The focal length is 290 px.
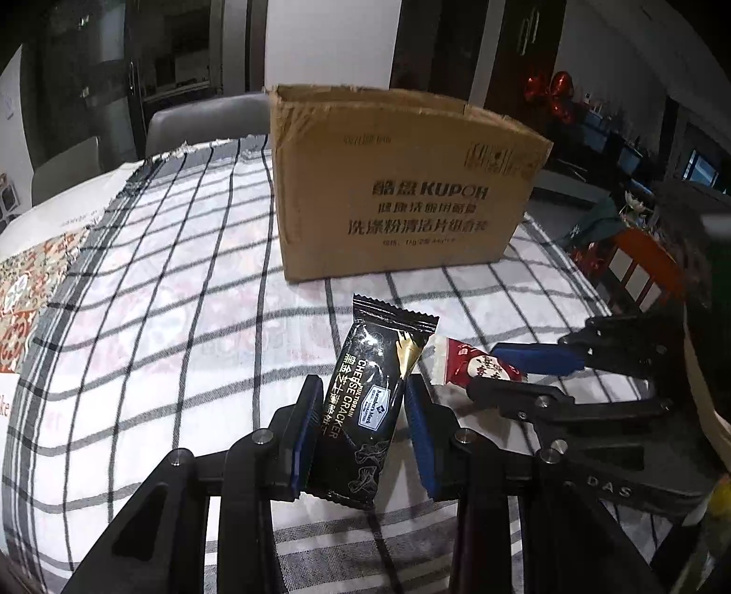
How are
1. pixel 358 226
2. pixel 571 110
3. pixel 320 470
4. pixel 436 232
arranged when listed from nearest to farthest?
1. pixel 320 470
2. pixel 358 226
3. pixel 436 232
4. pixel 571 110

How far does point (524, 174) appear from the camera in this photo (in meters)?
0.21

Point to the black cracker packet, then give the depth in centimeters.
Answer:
(367, 404), 11.2 centimeters

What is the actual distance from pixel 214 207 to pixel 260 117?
1.345 ft

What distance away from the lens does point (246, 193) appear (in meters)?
0.36

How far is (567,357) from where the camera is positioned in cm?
12.6

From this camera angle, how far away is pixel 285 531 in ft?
0.39

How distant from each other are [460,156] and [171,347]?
10.57 inches

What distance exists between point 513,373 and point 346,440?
108 millimetres

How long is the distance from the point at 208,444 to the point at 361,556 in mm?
116

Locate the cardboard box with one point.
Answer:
[404,188]

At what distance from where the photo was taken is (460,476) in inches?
2.52

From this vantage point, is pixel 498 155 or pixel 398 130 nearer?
pixel 398 130

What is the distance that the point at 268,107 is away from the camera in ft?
1.88

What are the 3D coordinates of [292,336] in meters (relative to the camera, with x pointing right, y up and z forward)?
(-0.055, -0.030, 0.212)

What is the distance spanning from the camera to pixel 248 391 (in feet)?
0.58

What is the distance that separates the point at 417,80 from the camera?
2.75 meters

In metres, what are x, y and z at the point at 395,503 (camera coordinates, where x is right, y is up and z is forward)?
(0.018, -0.121, 0.137)

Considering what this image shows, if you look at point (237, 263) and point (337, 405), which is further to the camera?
point (237, 263)
